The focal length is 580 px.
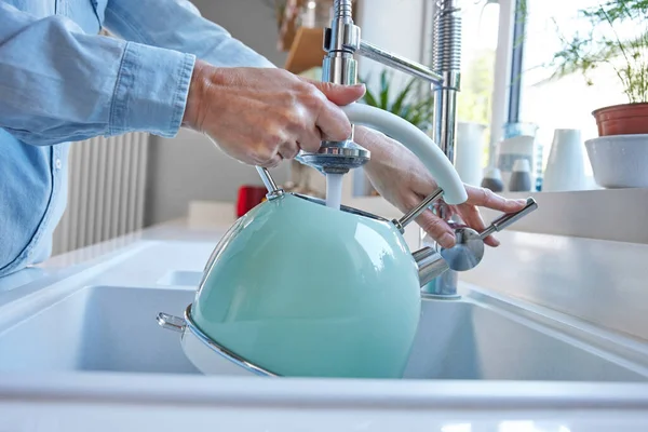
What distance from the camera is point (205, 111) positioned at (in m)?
0.46

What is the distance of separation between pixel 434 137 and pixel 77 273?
20.5 inches

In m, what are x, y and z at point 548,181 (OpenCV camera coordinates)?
(0.37, -0.06, 0.95)

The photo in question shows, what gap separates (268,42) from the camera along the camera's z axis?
155 inches

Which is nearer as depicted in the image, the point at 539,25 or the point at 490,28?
the point at 539,25

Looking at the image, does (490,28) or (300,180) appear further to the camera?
(300,180)

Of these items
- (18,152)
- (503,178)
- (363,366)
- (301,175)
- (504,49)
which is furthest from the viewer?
(301,175)

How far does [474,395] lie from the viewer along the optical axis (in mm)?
310

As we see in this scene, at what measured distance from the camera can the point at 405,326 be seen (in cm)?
46

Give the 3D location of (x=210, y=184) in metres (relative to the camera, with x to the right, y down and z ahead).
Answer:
(-0.74, -0.21, 3.74)

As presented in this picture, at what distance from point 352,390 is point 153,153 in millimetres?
3746

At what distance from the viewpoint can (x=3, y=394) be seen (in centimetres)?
29

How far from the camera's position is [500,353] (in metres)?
0.67

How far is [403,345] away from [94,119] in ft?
1.00

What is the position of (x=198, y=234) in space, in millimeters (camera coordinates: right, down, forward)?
(-411, 62, 1889)

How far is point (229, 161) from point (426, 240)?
303 cm

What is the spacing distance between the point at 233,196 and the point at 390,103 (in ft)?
6.24

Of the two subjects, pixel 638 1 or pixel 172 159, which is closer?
pixel 638 1

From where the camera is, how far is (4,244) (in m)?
0.72

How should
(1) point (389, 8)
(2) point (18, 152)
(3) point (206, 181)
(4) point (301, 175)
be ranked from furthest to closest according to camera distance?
(3) point (206, 181), (4) point (301, 175), (1) point (389, 8), (2) point (18, 152)

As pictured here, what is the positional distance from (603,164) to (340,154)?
0.40 meters

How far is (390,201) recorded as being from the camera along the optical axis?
75cm

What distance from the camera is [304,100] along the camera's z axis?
1.46 feet
